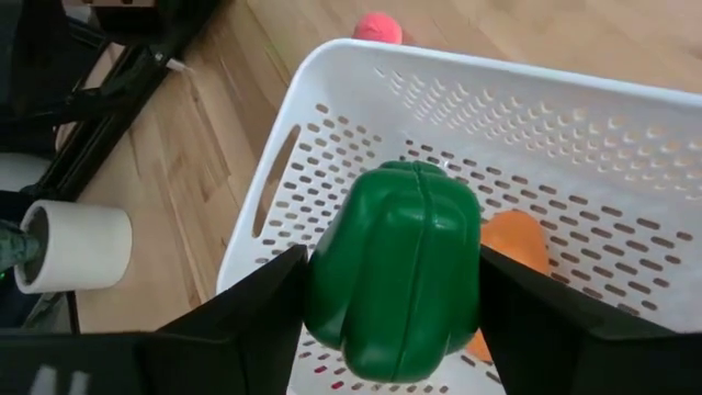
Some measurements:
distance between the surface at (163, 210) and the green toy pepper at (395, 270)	35.8 cm.
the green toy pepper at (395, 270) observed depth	8.1 cm.
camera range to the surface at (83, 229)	35.9 cm.
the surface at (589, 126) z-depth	12.8 cm.
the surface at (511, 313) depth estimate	7.8 cm.
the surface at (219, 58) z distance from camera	35.2 cm.
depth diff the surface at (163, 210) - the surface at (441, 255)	28.8 cm.
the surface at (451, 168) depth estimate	21.1 cm.
